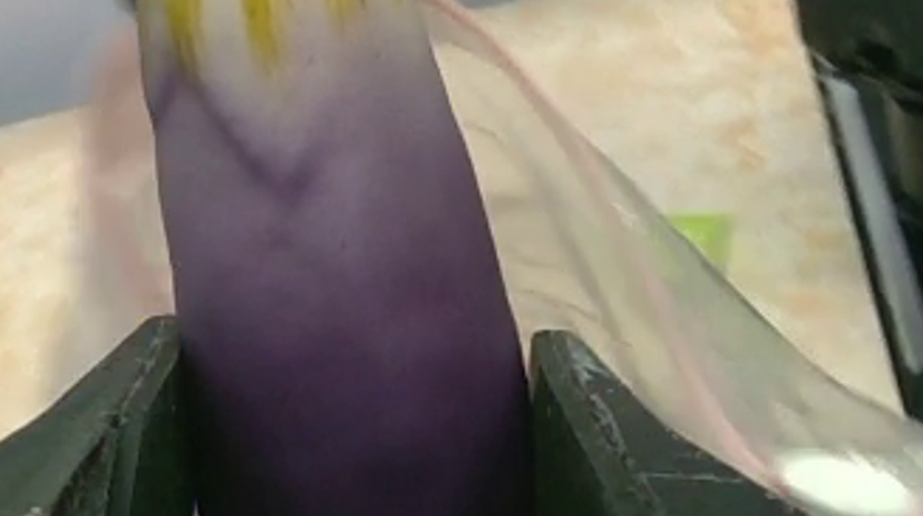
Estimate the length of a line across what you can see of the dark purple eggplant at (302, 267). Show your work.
True size ≈ 3.3 cm
Edges: (173, 278), (494, 252)
Apparent size = sqrt((494 - 173)^2 + (278 - 252)^2) = 322 px
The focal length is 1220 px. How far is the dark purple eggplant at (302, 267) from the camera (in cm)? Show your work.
Distance = focal length * true size / apparent size = 1220 * 3.3 / 322 = 12.5 cm
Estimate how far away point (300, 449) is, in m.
0.120
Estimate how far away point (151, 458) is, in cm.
11.3
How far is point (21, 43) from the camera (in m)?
0.870
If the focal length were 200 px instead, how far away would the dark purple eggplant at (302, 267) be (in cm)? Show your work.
Distance = focal length * true size / apparent size = 200 * 3.3 / 322 = 2.0 cm
